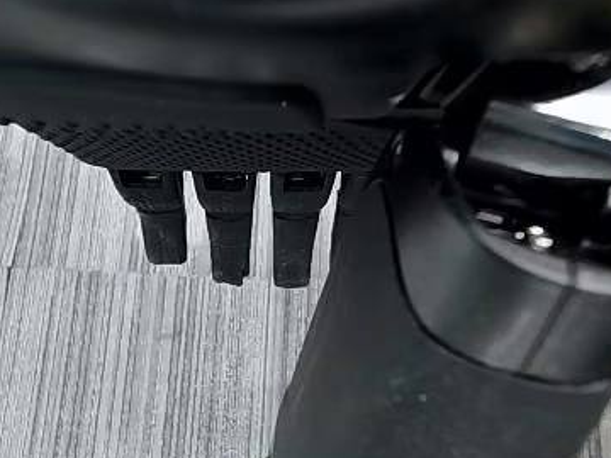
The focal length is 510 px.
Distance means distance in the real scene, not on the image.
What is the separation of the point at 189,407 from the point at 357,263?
1.759 feet

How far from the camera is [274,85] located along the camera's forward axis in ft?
0.187

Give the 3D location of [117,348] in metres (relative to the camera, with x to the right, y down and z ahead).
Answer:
(-0.211, 0.135, 0.560)

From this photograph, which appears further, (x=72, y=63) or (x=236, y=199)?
(x=236, y=199)

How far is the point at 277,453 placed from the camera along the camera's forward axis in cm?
7.7

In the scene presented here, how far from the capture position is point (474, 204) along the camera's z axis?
0.203ft

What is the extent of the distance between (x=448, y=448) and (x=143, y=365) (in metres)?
0.549

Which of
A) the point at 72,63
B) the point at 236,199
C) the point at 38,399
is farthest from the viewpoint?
the point at 38,399

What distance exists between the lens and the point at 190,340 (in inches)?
22.33

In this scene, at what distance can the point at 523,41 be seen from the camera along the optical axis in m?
0.053

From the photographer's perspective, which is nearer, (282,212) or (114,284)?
(282,212)

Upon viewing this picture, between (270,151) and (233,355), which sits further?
(233,355)

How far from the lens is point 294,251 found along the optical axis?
162 mm

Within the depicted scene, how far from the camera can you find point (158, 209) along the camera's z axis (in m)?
0.144

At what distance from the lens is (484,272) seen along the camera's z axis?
5.4cm

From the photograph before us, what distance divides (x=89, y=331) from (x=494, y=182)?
58.3 cm

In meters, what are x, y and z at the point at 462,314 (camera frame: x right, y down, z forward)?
(0.017, 0.009, 0.055)

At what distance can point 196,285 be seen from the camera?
1.921ft

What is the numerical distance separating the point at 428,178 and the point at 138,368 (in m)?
0.560

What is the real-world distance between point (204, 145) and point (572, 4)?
50 millimetres

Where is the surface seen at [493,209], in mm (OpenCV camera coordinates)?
(22, -2, 62)

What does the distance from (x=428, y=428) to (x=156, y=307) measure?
552mm

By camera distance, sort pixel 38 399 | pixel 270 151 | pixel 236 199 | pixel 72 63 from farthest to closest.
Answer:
pixel 38 399
pixel 236 199
pixel 270 151
pixel 72 63
